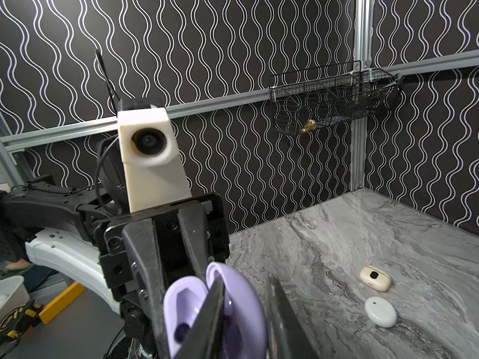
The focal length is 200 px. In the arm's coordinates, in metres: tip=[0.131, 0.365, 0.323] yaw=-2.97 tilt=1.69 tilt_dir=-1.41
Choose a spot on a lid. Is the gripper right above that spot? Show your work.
Lid: pixel (239, 298)
Going straight down, the gripper lands at: (243, 288)
Gap right in the picture ~ 0.000 m
Gap up in the picture ~ -0.008 m
Picture right, in the arm's axes = (cos(yaw), sin(yaw)) = (cos(-2.97), sin(-2.97)) = (-0.985, -0.171)
Picture up, in the arm's axes = (-sin(yaw), cos(yaw)) = (0.171, -0.985)
Move = gap right * picture right + gap up * picture up = 0.000 * (-0.985, -0.171) + (-0.008) * (0.171, -0.985) = (-0.001, 0.008) m
Goal = tip + move = (0.131, 0.365) + (-0.001, 0.008) = (0.130, 0.373) m
Length of the move = sqrt((-0.001)**2 + 0.008**2) = 0.008 m
Lined up (within 0.02 m)? 0.008 < 0.02, so yes
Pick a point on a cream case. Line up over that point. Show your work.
Cream case: pixel (375, 278)
Going straight down, the gripper lands at: (243, 288)
Gap right in the picture ~ 0.235 m
Gap up in the picture ~ 0.251 m
Picture right, in the arm's axes = (cos(yaw), sin(yaw)) = (cos(-2.97), sin(-2.97)) = (-0.985, -0.171)
Picture up, in the arm's axes = (-sin(yaw), cos(yaw)) = (0.171, -0.985)
Move = gap right * picture right + gap up * picture up = 0.235 * (-0.985, -0.171) + 0.251 * (0.171, -0.985) = (-0.189, -0.287) m
Goal = tip + move = (0.131, 0.365) + (-0.189, -0.287) = (-0.058, 0.078) m
Length of the move = sqrt((-0.189)**2 + (-0.287)**2) = 0.344 m
Already lined up (within 0.02 m)? 0.344 >= 0.02, so no
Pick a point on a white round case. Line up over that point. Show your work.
White round case: pixel (380, 311)
Going straight down, the gripper lands at: (243, 288)
Gap right in the picture ~ 0.207 m
Gap up in the picture ~ 0.187 m (as if seen from straight overhead; perspective puts the point's pixel below the landing spot)
Picture right, in the arm's axes = (cos(yaw), sin(yaw)) = (cos(-2.97), sin(-2.97)) = (-0.985, -0.171)
Picture up, in the arm's axes = (-sin(yaw), cos(yaw)) = (0.171, -0.985)
Move = gap right * picture right + gap up * picture up = 0.207 * (-0.985, -0.171) + 0.187 * (0.171, -0.985) = (-0.172, -0.220) m
Goal = tip + move = (0.131, 0.365) + (-0.172, -0.220) = (-0.041, 0.145) m
Length of the move = sqrt((-0.172)**2 + (-0.220)**2) = 0.279 m
Already lined up (within 0.02 m)? 0.279 >= 0.02, so no
